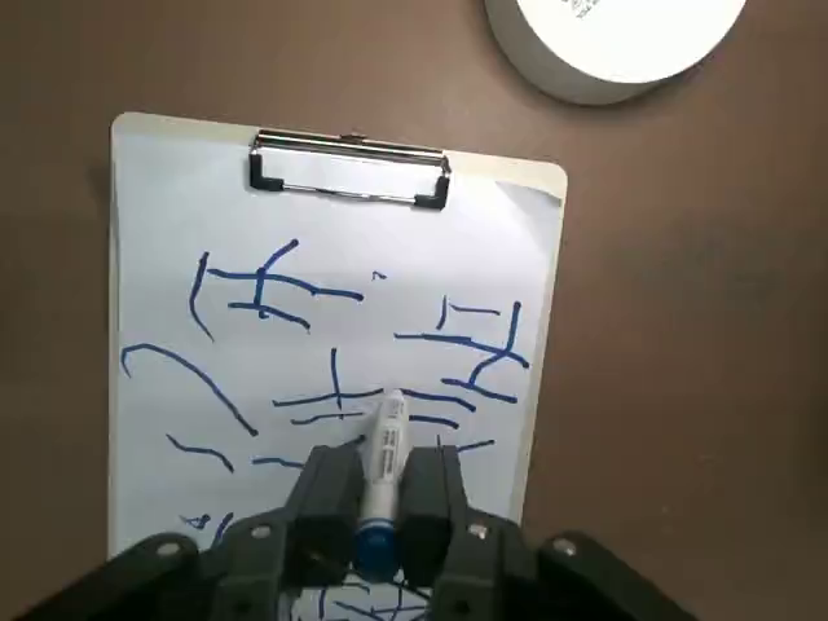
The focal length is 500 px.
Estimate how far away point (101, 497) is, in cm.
25.7
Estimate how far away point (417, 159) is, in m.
0.245
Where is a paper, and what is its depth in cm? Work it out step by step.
Pixel: (274, 309)
Opposite edges: (117, 341), (543, 345)
Size in pixels = sqrt((543 - 117)^2 + (345 - 341)^2) = 426 px
Real size ≈ 21.7 cm
Distance = focal length * real size / size in pixels = 500 * 21.7 / 426 = 25.5 cm
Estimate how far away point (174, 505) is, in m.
0.260
